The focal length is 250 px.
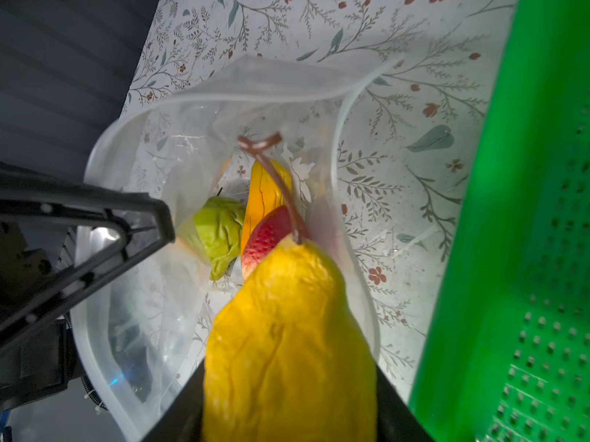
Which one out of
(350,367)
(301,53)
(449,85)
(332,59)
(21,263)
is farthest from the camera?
(301,53)

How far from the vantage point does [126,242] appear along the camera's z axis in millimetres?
85

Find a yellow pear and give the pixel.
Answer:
(286, 325)

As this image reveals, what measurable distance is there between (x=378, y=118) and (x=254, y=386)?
8.87 inches

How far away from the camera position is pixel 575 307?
6.03 inches

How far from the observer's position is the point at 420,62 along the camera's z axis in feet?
0.71

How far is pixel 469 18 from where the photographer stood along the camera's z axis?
0.20 m

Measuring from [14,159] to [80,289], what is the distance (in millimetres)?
569

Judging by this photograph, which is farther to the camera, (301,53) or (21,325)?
(301,53)

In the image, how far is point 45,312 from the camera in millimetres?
81

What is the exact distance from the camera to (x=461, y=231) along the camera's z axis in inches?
4.22

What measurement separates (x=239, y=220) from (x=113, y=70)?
1.611ft

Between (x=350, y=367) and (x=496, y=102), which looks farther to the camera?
(x=496, y=102)

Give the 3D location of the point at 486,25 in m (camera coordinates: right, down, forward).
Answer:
(0.150, -0.143, 0.194)

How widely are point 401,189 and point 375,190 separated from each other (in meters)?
0.02

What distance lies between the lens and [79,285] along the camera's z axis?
0.08 m

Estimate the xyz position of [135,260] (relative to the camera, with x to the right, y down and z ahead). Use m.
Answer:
(-0.056, 0.013, 0.087)

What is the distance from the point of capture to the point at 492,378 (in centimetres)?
16.7
